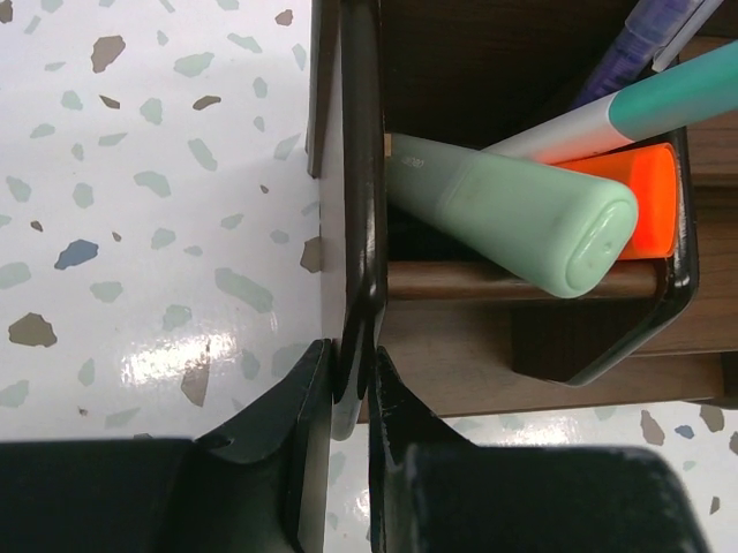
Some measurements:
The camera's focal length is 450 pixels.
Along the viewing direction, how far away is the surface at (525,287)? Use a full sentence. The z-distance from the camera to the surface at (525,287) is 9.8 cm.
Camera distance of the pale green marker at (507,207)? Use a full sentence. Along the camera's viewing axis, the pale green marker at (507,207) is 9.2 cm out.
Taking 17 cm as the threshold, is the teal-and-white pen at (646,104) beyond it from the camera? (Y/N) N
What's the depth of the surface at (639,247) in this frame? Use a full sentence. The camera is separated from the surface at (639,247) by 9.6 cm.
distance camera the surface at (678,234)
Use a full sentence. The camera sees the surface at (678,234) at a depth of 10.2 cm.
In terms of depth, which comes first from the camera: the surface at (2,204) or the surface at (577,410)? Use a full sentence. Of the surface at (2,204) and the surface at (577,410), the camera is closer to the surface at (2,204).
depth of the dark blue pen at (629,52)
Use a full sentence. Along the camera's viewing axis, the dark blue pen at (629,52) is 10.3 cm out.
